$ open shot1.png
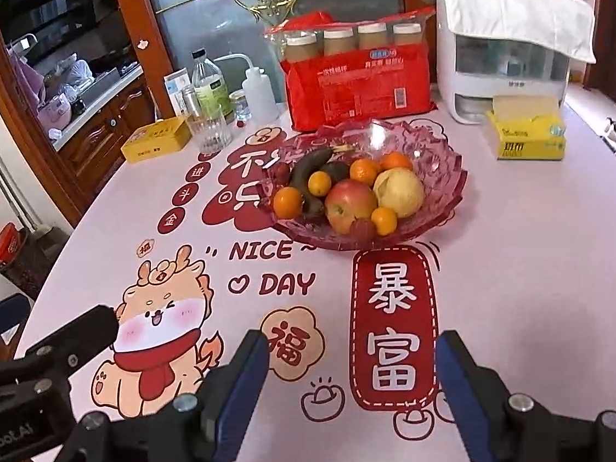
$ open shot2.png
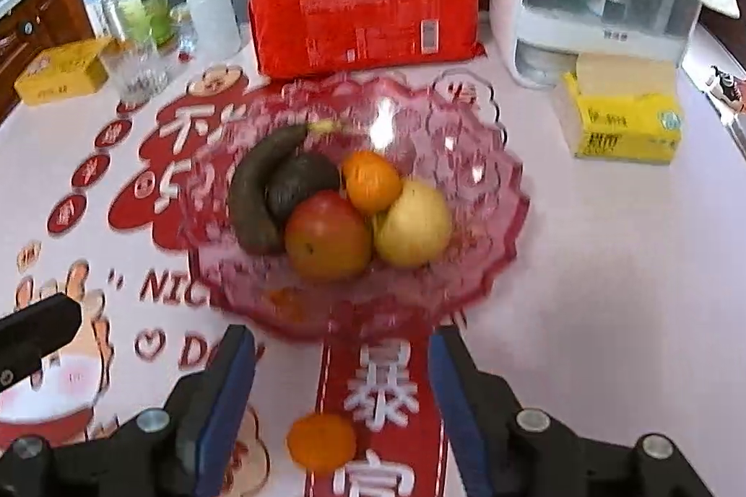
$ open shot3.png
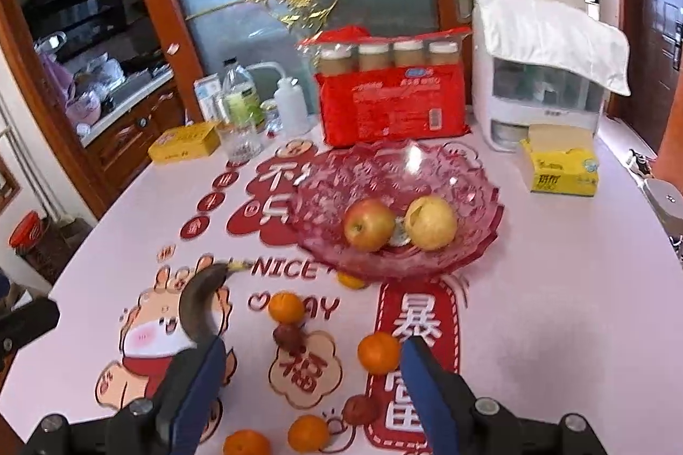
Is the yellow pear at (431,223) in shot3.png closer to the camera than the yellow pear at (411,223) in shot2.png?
no
